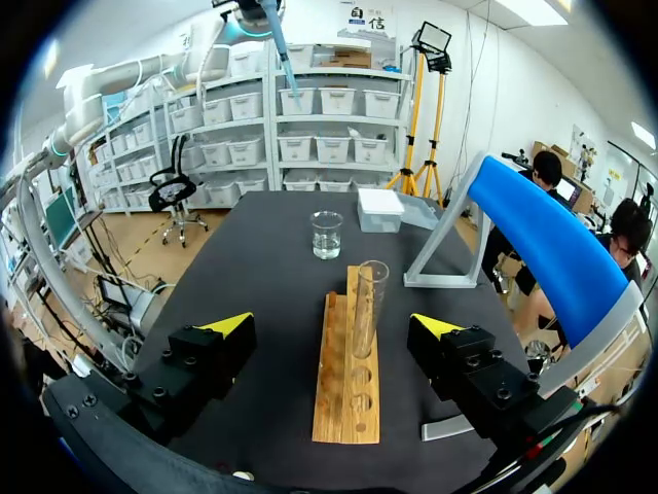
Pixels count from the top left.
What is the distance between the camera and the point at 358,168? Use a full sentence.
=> The camera sees the point at 358,168 at a depth of 180.8 cm.
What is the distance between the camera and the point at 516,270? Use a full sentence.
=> The camera sees the point at 516,270 at a depth of 148.3 cm.
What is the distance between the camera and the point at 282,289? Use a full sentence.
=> The camera sees the point at 282,289 at a depth of 38.9 cm.
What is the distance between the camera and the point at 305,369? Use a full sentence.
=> The camera sees the point at 305,369 at a depth of 26.6 cm.
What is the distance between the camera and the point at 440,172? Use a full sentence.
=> The camera sees the point at 440,172 at a depth of 221.5 cm.
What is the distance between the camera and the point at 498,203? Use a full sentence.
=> The camera sees the point at 498,203 at a depth of 20.2 cm.
